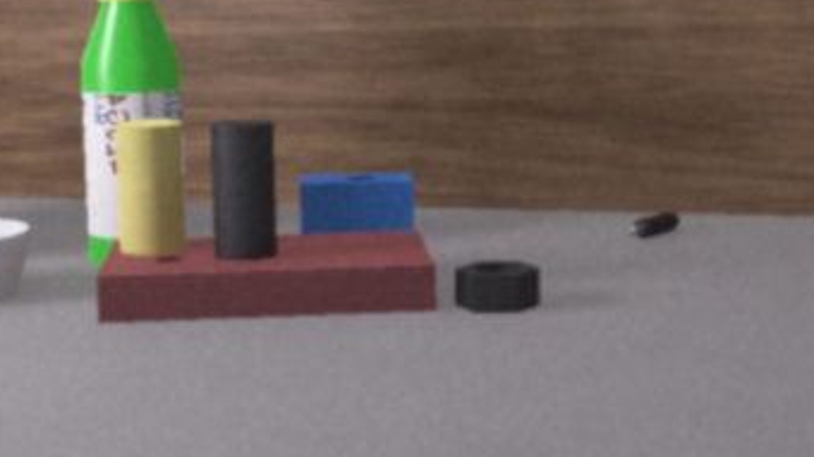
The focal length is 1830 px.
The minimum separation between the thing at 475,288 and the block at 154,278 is 9 millimeters.
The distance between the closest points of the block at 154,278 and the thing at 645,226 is 134 millimeters.
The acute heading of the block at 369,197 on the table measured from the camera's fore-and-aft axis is 87 deg.
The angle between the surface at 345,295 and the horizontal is 90 deg.
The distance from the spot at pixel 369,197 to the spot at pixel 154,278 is 215 millimeters.
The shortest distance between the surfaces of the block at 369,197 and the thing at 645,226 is 113 millimeters.
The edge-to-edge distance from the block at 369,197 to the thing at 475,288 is 165 millimeters.
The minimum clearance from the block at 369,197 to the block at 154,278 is 97 millimeters.
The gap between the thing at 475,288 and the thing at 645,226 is 157 millimeters.
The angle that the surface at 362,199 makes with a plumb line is 0 deg.
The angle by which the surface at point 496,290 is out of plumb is 0 deg.
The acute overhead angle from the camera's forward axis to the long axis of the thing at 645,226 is 39 deg.
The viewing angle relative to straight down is 81 deg.
